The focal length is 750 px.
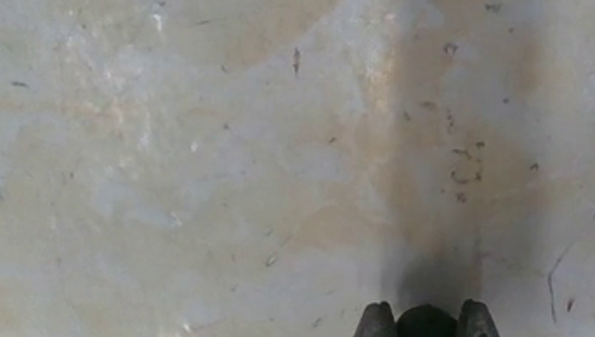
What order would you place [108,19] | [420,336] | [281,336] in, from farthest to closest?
[281,336] → [108,19] → [420,336]

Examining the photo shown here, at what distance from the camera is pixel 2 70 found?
0.505 ft

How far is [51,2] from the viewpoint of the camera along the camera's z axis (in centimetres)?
14.5

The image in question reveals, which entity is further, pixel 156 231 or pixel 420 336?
pixel 156 231

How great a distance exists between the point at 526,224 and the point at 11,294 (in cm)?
11.5

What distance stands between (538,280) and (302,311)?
5.0cm

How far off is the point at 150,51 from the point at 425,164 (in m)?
0.053

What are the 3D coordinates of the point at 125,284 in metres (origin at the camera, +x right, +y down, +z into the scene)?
(-0.036, 0.025, 0.170)

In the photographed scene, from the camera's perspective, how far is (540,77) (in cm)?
12.5

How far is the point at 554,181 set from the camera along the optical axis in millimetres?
133

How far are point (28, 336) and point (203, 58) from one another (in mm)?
85

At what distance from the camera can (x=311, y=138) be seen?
14.3 cm

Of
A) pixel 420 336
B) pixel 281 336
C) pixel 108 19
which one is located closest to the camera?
pixel 420 336

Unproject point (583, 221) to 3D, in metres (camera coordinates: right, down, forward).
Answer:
(0.054, 0.010, 0.135)

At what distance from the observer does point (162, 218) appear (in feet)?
0.524

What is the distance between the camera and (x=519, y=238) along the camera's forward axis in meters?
0.140

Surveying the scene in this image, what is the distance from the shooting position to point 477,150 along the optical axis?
135 millimetres

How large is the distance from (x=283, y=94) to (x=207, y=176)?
2.4cm

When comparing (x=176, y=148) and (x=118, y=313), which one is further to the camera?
(x=118, y=313)

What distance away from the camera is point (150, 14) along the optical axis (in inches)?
5.54

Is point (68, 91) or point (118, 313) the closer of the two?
point (68, 91)

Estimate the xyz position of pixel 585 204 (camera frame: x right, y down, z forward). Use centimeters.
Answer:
(5.4, 0.6, 13.3)

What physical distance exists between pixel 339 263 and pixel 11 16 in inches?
2.93
